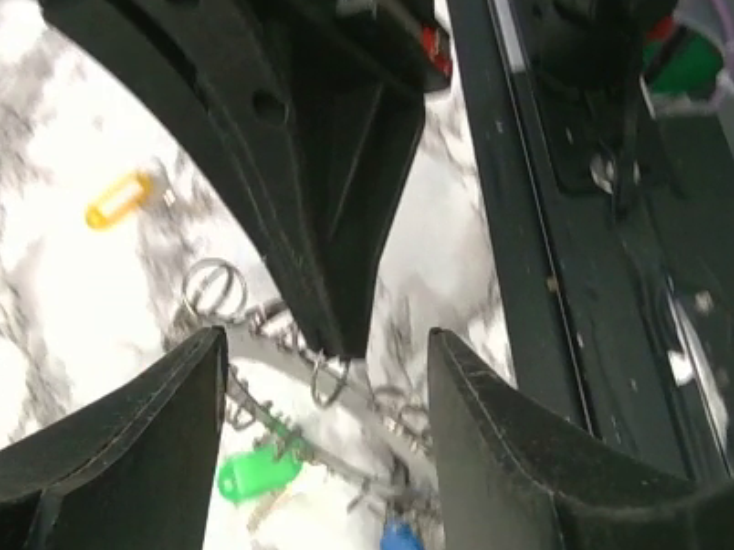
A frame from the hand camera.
what's the real distance the spot at <362, 39> to the yellow key at <121, 198>
(in cm) Answer: about 31.9 centimeters
how far apart the spot at <274, 497> and the spot at <2, 380>
(in cm) Answer: about 17.4 centimeters
Let me know whether the spot at <2, 380> is farther from the camera than 70 centimeters. Answer: no
Less than 60 centimeters from the camera: is that where the spot at <687, 295> is? Answer: yes
Camera distance of the spot at <565, 503>? (in cm) Answer: about 6.2 centimeters
